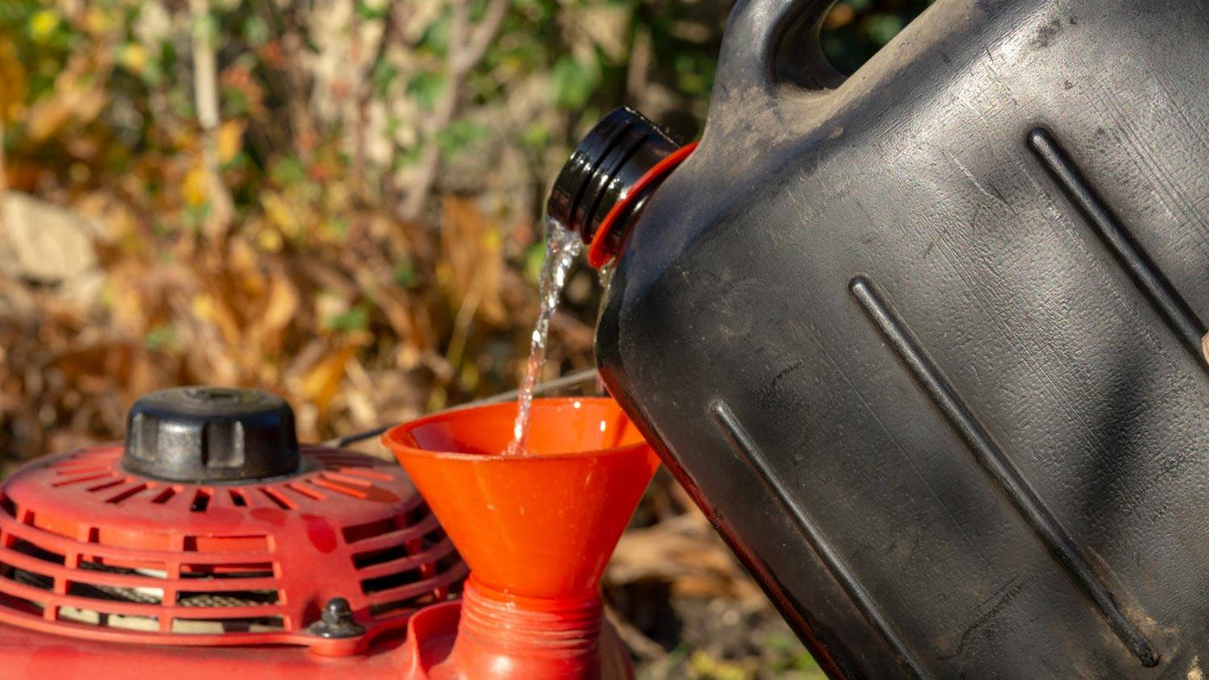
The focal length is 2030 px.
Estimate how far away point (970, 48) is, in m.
0.687
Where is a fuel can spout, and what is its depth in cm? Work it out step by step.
Pixel: (612, 180)
Edges: (577, 233), (649, 121)
Size in pixels = √((649 − 577)² + (233 − 121)²) = 133 px
Physical size ≈ 5.0 cm
Depth = focal length × physical size ÷ size in pixels = 2030 × 5.0 ÷ 133 = 76.3 cm
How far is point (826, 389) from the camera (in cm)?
70.5
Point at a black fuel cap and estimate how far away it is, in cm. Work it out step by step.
Pixel: (211, 435)
Edges: (126, 435), (296, 435)
Size in pixels = 296 − 126 = 170 px
Physical size ≈ 7.1 cm
Depth = focal length × physical size ÷ size in pixels = 2030 × 7.1 ÷ 170 = 84.8 cm
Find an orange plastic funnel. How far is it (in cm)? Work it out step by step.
Pixel: (529, 492)
Edges: (384, 443), (634, 506)
Size in pixels = √((634 − 384)² + (506 − 443)²) = 258 px
Physical size ≈ 9.6 cm
Depth = focal length × physical size ÷ size in pixels = 2030 × 9.6 ÷ 258 = 75.5 cm
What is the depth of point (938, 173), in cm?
69.0
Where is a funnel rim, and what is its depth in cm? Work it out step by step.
Pixel: (498, 456)
Edges: (380, 437), (648, 442)
Size in pixels = √((648 − 380)² + (442 − 437)²) = 268 px
Physical size ≈ 10.1 cm
Depth = focal length × physical size ÷ size in pixels = 2030 × 10.1 ÷ 268 = 76.5 cm
